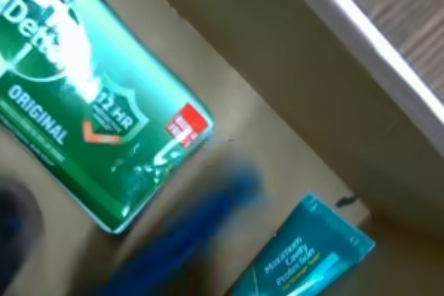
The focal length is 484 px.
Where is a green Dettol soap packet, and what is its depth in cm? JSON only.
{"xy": [70, 92], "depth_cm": 15.6}
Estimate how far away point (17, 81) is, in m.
0.154
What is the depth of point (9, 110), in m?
0.157
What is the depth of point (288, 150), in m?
0.198
